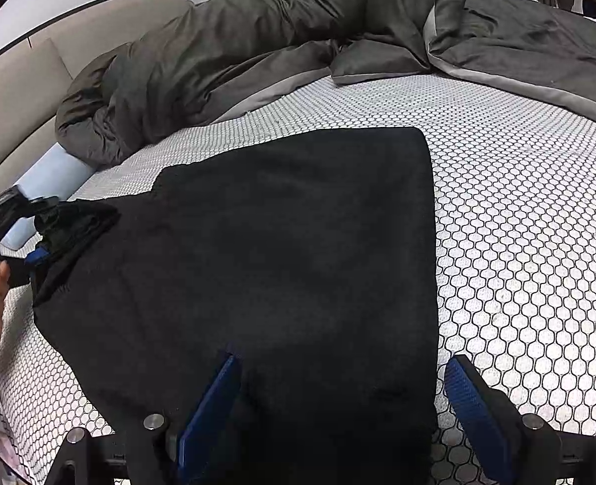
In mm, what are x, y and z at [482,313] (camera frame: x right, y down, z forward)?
(96, 35, 136)

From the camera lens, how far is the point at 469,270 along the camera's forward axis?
0.158 meters

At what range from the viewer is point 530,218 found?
17.2 centimetres

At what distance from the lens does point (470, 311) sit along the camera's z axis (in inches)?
5.48

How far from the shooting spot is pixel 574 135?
0.781ft

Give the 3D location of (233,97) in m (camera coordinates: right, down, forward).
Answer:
(-0.138, -0.298, 0.572)

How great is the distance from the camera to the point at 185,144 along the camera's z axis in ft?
1.830

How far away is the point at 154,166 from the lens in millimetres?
531

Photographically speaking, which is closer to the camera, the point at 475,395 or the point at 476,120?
the point at 475,395

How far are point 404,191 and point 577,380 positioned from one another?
5.96 inches

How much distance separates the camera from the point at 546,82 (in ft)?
1.069

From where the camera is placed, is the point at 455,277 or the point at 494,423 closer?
the point at 494,423

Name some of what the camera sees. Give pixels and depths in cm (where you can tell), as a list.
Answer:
- rumpled grey duvet (278, 37): 59.2 cm
- black pants (278, 285)

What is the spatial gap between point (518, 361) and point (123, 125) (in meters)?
0.815

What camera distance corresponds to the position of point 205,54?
54.2 centimetres

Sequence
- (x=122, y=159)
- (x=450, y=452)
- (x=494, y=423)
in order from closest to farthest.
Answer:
(x=494, y=423) → (x=450, y=452) → (x=122, y=159)

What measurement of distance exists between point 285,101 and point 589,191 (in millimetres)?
529

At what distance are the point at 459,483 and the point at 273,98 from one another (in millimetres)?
642
